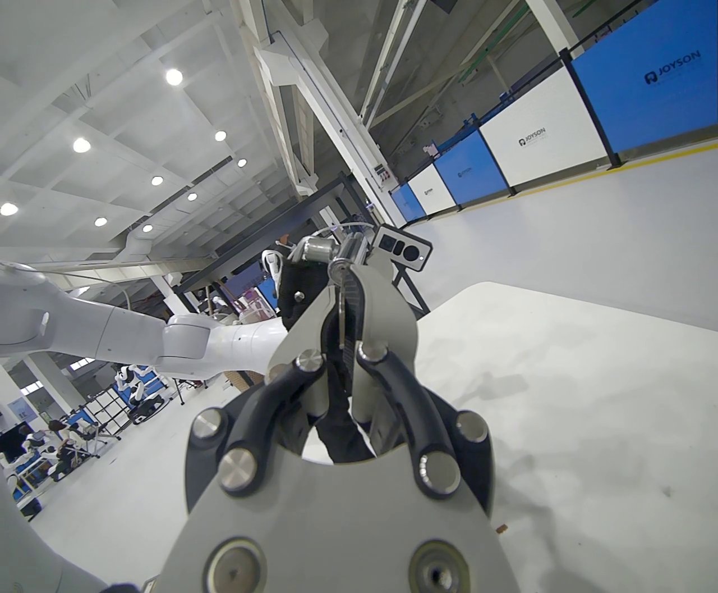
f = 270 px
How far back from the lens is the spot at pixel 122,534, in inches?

67.3 in.

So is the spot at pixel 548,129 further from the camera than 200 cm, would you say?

Yes.

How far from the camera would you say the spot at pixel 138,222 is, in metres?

5.614 m.

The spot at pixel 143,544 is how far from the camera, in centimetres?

151.3 cm.

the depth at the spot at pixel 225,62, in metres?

3.702 m.

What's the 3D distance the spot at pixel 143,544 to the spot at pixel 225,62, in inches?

211.1 in.

